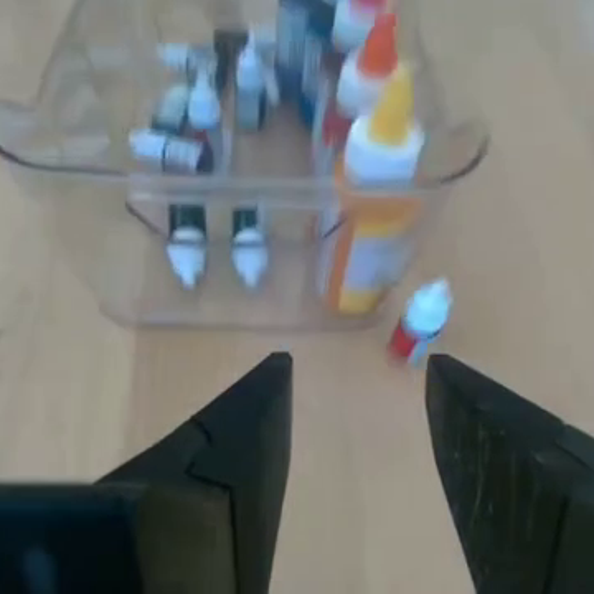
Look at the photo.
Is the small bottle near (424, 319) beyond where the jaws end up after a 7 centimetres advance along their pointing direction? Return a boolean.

True

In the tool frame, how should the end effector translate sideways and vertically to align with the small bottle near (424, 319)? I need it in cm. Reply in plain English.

The gripper should go 3.8 centimetres right and 3.3 centimetres down.

